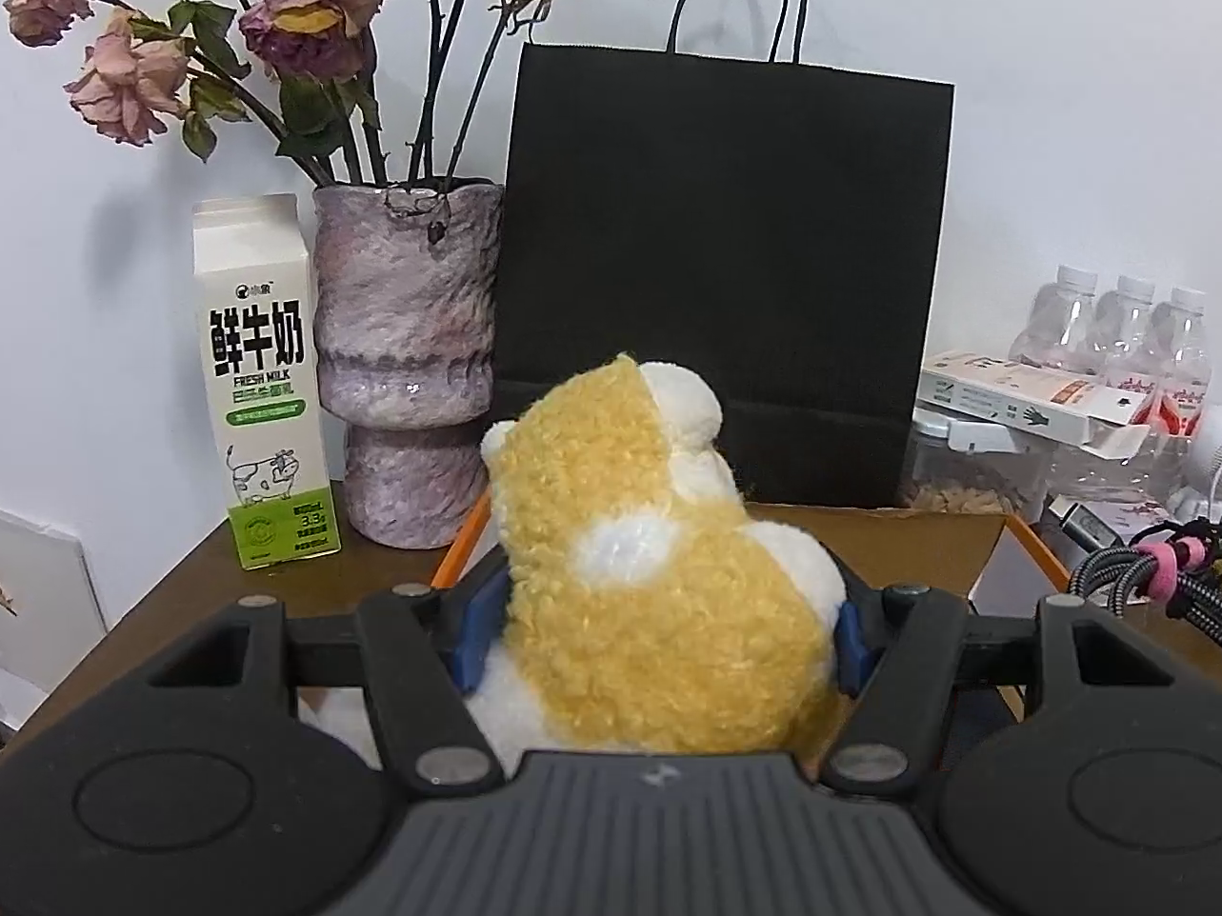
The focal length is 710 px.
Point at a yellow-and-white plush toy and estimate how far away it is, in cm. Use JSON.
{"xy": [674, 623], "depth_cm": 10.3}
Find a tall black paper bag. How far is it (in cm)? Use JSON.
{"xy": [743, 223], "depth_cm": 39.2}
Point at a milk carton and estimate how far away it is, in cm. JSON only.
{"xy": [250, 253], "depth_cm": 36.4}
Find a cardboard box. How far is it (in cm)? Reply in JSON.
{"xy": [1066, 408], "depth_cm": 38.4}
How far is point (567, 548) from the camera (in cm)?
11.9
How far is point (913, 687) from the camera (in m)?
0.07
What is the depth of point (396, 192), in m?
0.37
